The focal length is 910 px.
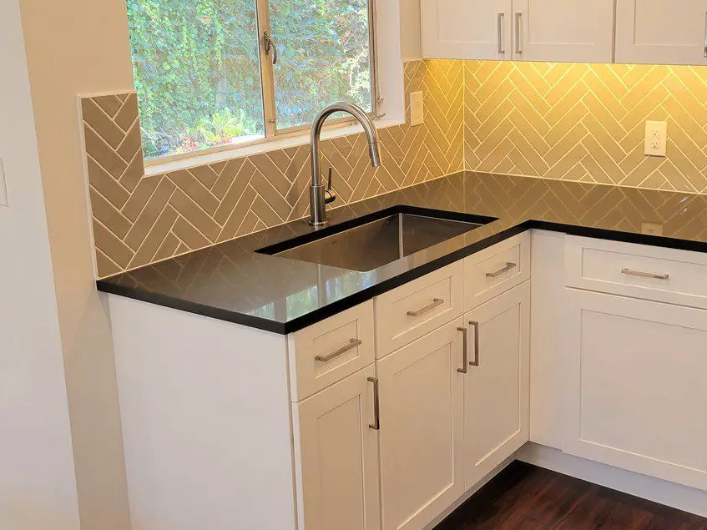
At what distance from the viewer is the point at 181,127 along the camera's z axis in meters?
2.66

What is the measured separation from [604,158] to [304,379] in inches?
66.5

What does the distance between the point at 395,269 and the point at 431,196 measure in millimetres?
878

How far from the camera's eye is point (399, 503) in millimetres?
2511

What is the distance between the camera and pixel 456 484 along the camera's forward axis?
108 inches

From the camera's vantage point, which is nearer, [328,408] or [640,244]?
[328,408]

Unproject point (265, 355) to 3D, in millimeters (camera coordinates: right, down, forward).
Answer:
(-197, 205, 2111)

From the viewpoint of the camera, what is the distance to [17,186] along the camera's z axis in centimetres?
230

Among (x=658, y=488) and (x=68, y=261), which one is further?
(x=658, y=488)

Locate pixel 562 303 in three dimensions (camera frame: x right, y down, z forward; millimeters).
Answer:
(665, 123, 2868)

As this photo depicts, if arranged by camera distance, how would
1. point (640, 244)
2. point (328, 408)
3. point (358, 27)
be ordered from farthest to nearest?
point (358, 27), point (640, 244), point (328, 408)

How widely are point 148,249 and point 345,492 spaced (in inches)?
32.6

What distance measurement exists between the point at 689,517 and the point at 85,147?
6.87ft

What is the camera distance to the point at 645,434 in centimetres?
279

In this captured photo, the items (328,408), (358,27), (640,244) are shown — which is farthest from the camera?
(358,27)

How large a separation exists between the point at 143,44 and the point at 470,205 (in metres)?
1.16

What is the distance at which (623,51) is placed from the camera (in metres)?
2.85

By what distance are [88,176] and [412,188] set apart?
1355 millimetres

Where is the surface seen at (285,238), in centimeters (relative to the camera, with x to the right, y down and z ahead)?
(-20, -8, 273)

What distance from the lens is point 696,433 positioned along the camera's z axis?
8.81 feet

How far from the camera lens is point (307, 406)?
6.98 feet

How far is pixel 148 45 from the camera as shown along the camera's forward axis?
2518 millimetres

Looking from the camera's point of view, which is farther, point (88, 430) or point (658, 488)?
point (658, 488)
